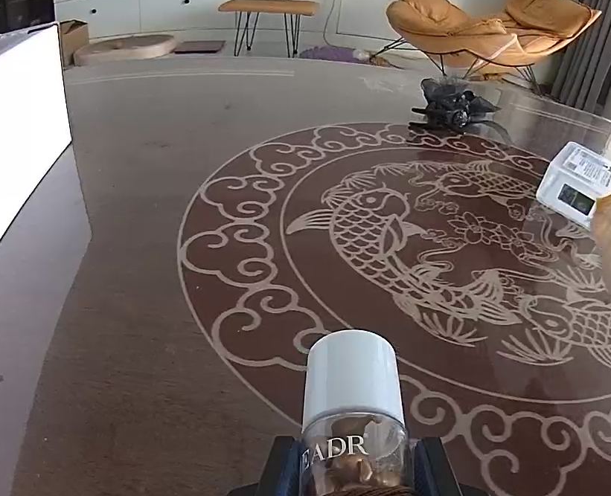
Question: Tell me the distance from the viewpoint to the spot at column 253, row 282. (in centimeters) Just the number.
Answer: 21.6

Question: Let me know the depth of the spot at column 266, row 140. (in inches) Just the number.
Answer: 13.4

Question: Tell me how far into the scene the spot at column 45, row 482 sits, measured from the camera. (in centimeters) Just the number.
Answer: 12.9

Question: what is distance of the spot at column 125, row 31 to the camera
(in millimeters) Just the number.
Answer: 2542

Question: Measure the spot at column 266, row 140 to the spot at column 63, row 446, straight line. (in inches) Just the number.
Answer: 10.1

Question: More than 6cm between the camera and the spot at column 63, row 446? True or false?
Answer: true

